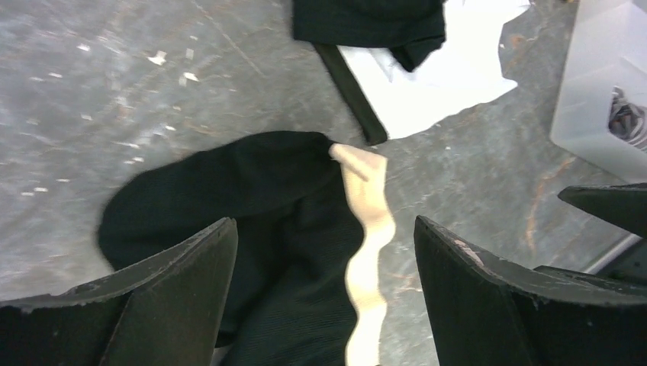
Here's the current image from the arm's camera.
### closest to cam between the point at <554, 101> and the point at <416, 82>? Format: JSON
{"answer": "point at <416, 82>"}

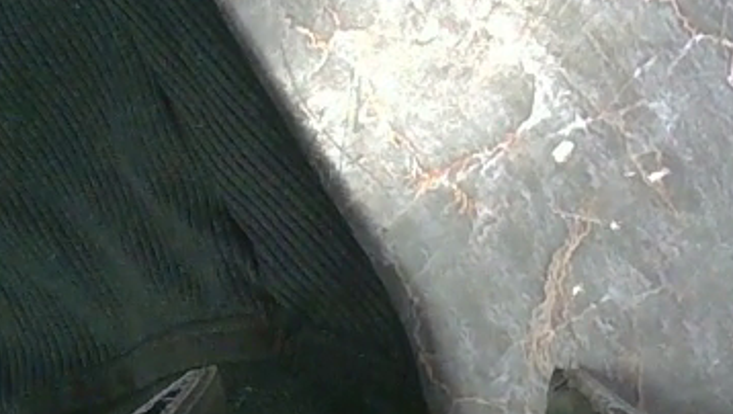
### closest to cam between the point at <482, 351> and the point at <3, 173>? Format: JSON
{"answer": "point at <482, 351>"}

